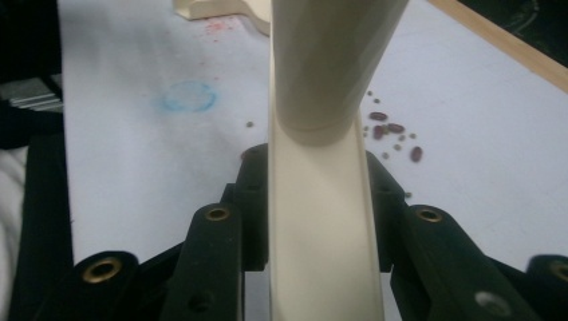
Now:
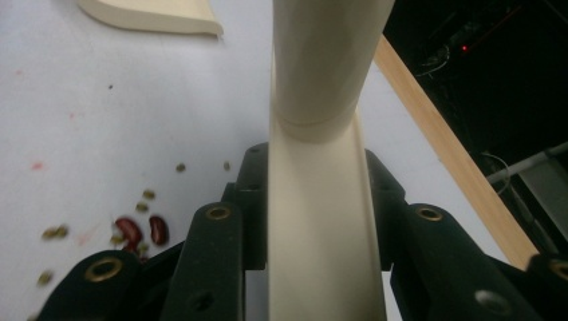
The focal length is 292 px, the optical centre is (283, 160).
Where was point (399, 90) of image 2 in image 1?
[480, 33]
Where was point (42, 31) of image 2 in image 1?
[252, 48]
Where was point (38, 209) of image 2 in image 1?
hidden
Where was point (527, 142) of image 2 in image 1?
out of view
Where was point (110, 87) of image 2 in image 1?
hidden
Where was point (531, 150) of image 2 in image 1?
out of view
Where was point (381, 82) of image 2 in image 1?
[461, 30]
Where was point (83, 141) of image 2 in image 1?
hidden
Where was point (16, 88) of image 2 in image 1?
[255, 74]
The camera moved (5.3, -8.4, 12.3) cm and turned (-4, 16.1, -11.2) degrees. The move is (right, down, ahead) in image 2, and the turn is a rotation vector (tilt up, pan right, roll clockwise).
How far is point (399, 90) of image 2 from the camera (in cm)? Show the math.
Same point in image 1: (480, 33)
Lens distortion: small
Without the rotation = (480, 33) rotated by (4, -16.1, 11.2) degrees = (400, 57)
Disparity in y = 57 - 90 = -33 px
Pixels from centre = 57 - 160 = -103 px
Depth = (focal length * move down - pixels from centre * move ahead) / disparity = (292 * (-8.4) - (-103) * 12.3) / (-33) = (-2452.8 - (-1266.9)) / (-33) = -1185.9 / (-33) = 35.9 cm
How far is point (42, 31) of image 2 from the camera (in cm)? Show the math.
Same point in image 1: (252, 48)
Lens distortion: small
Without the rotation = (252, 48) rotated by (4, -16.1, 11.2) degrees = (190, 3)
Disparity in x = 190 - 42 = 148 px
Pixels from centre = 190 - 283 = -93 px
Depth = (focal length * move right - pixels from centre * move ahead) / disparity = (292 * 5.3 - (-93) * 12.3) / 148 = (1547.6 - (-1143.9)) / 148 = 2691.5 / 148 = 18.2 cm
